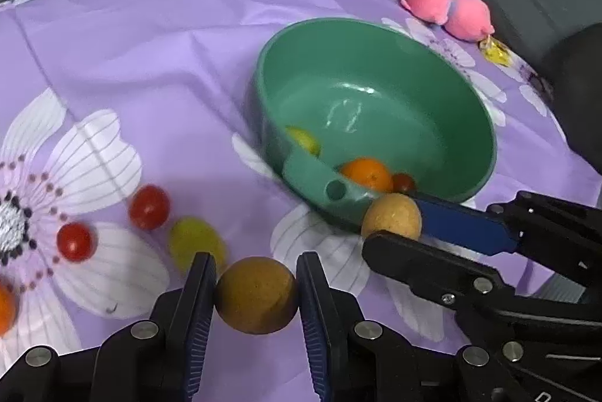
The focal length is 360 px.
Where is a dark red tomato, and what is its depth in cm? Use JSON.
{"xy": [148, 210], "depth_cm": 23.3}
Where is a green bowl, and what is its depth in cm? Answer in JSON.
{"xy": [353, 83], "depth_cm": 35.2}
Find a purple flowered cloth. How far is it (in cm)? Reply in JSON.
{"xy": [25, 120], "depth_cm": 25.9}
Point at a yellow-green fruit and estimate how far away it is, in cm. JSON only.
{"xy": [255, 295], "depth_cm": 10.3}
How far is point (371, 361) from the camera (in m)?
0.07
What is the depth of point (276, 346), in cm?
20.3
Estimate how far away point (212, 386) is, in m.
0.19
